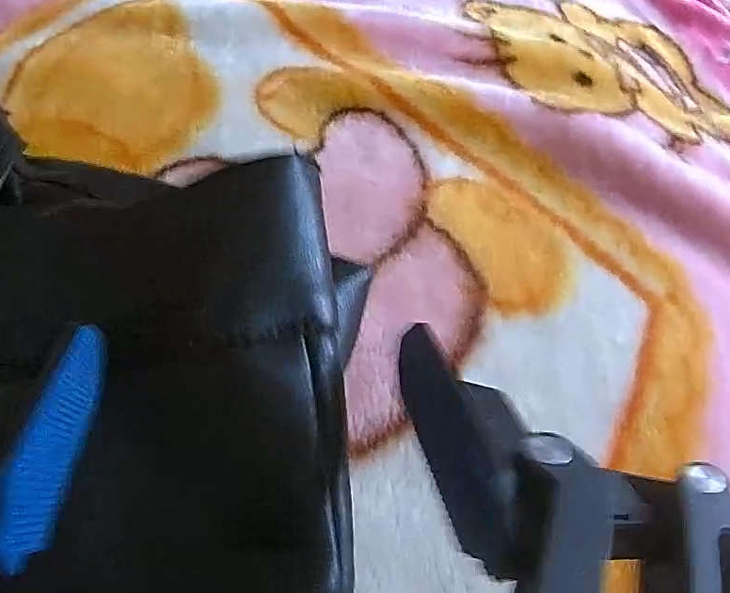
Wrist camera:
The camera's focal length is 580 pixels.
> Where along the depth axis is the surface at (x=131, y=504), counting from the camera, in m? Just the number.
0.118
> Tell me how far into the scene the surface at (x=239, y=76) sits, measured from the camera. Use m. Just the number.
0.275
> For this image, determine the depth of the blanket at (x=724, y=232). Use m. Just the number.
0.249
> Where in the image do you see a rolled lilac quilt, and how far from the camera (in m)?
Not visible.
